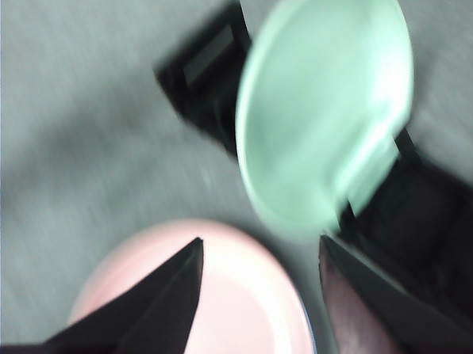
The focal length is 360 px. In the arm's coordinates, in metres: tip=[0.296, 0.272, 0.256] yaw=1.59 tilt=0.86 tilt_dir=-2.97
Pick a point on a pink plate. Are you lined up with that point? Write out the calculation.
Pink plate: pixel (251, 312)
Going straight down, the gripper lands at: (299, 307)
Gap right in the picture ≈ -0.043 m
Gap up in the picture ≈ -0.003 m
Picture right, in the arm's axes = (cos(yaw), sin(yaw)) = (cos(1.59), sin(1.59)) = (-0.019, 1.000)
Picture up, in the arm's axes = (-sin(yaw), cos(yaw)) = (-1.000, -0.019)
Move = gap right × picture right + gap up × picture up = -0.043 × (-0.019, 1.000) + (-0.003) × (-1.000, -0.019) = (0.004, -0.043) m
Target = tip + move = (0.296, 0.272) + (0.004, -0.043) = (0.300, 0.229) m
Length of the move = √(0.004² + (-0.043)²) = 0.043 m
Lined up (within 0.02 m)? 0.043 ≥ 0.02, so no
